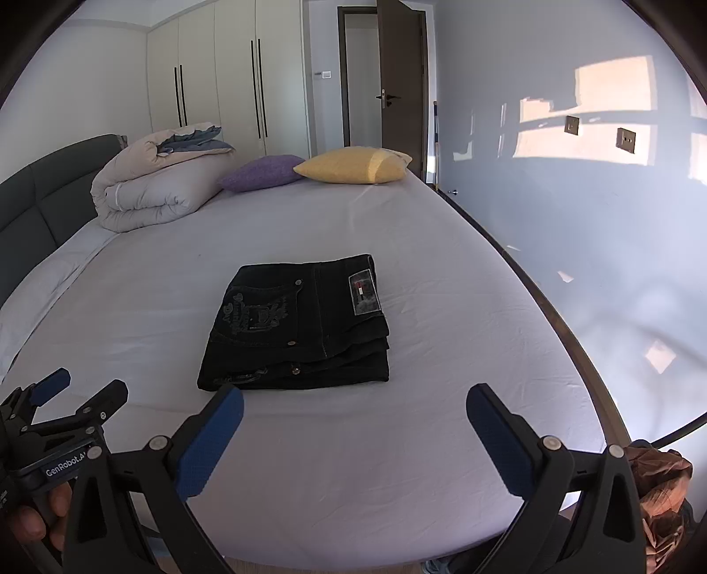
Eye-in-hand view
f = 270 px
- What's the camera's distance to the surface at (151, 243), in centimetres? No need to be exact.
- 78 centimetres
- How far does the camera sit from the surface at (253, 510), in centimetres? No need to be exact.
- 20 centimetres
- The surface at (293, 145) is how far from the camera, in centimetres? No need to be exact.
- 227 centimetres
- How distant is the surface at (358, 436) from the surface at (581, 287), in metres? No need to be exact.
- 1.31 metres
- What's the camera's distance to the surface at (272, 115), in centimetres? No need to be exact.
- 205 centimetres
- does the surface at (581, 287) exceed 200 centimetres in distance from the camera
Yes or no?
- no
